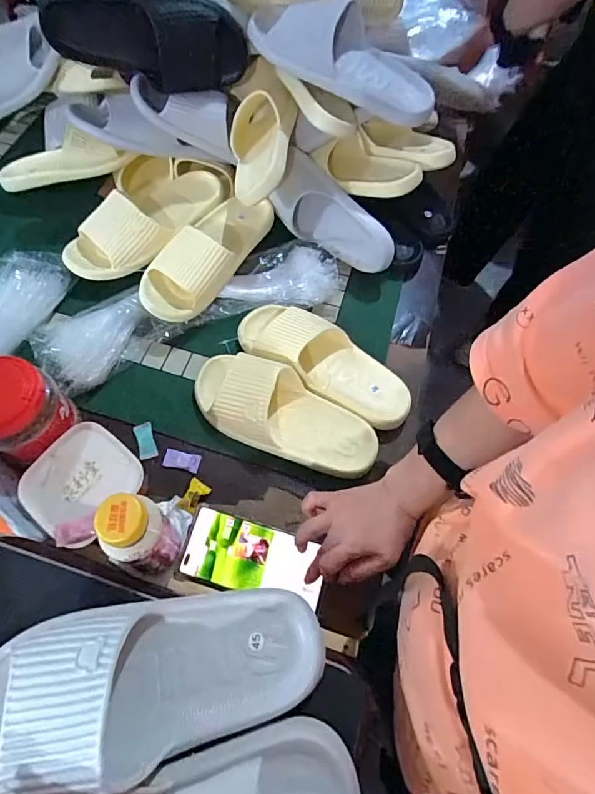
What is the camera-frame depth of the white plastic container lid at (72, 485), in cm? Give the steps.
Edge pixels: (39, 528), (123, 444)
Actual size across the line of sight ≈ 13.0 cm
Size in the image = √((123 − 39)² + (528 − 444)²) = 119 px
Focal length ≈ 450 px
Distance from the camera = focal length × actual size ÷ size in the image = 450 × 13.0 ÷ 119 = 49.2 cm
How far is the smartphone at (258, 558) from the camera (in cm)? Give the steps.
Edge pixels: (186, 539), (321, 585)
Actual size across the line of sight ≈ 16.1 cm
Size in the image = √((321 − 186)² + (585 − 539)²) = 143 px
Distance from the camera = focal length × actual size ÷ size in the image = 450 × 16.1 ÷ 143 = 50.7 cm
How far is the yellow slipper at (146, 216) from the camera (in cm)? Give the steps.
Edge pixels: (76, 276), (206, 167)
Actual size across the line of sight ≈ 26.1 cm
Size in the image = √((206 − 76)² + (276 − 167)²) = 170 px
Distance from the camera = focal length × actual size ÷ size in the image = 450 × 26.1 ÷ 170 = 69.1 cm
